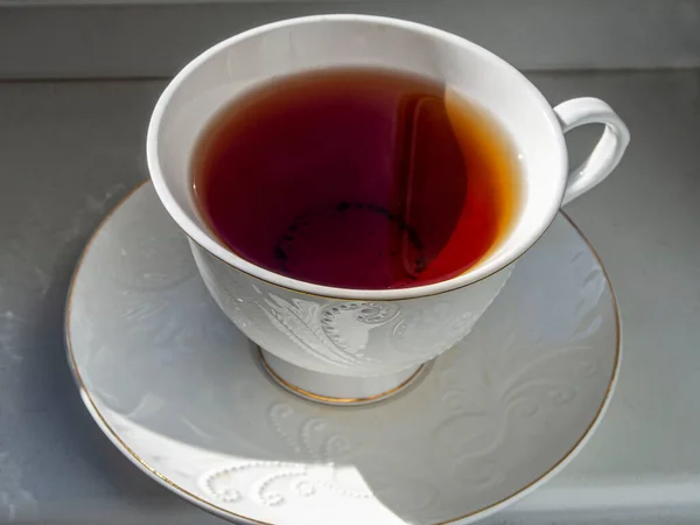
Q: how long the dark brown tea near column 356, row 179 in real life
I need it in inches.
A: 3.4 inches
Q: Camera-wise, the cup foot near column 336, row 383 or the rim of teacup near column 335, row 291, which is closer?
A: The rim of teacup
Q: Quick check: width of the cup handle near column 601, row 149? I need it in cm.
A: 2.1 centimeters
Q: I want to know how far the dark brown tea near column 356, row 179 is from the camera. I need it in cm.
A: 33.7 centimeters
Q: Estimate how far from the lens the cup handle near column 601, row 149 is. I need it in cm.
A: 28.8 centimeters
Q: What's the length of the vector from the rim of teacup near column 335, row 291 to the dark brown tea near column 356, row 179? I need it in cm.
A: 9.1 centimeters
